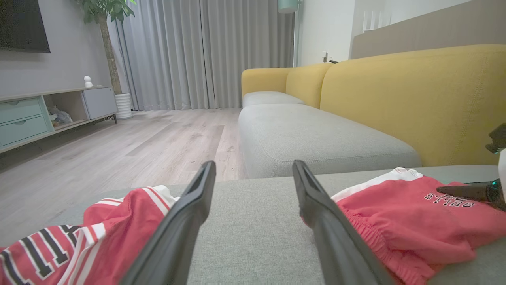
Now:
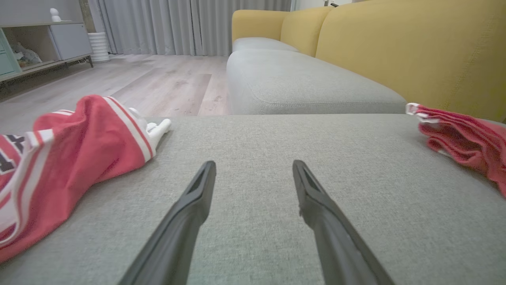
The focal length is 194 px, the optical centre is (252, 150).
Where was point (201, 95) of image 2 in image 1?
[214, 147]
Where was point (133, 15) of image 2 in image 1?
[154, 78]
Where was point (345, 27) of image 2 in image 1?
[345, 81]
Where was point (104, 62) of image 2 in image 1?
[127, 119]
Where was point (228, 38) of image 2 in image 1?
[238, 91]
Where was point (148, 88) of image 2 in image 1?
[165, 142]
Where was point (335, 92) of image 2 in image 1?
[343, 147]
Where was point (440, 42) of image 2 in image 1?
[437, 94]
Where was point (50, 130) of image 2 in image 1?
[102, 226]
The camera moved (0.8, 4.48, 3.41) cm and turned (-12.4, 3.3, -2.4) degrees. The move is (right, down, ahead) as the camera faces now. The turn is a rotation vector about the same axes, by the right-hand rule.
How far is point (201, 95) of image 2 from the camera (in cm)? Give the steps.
Match in image 1: (214, 147)
Lens distortion: small
With the camera's turn undone = (214, 147) rotated by (12.4, -3.3, 2.4) degrees = (202, 102)
Shift in y = 102 - 95 = 7 px, too small to triangulate
Depth ≈ 157.1 cm
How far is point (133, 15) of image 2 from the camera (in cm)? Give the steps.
Match in image 1: (154, 78)
Lens distortion: too large to triangulate
Depth ≈ 290.9 cm
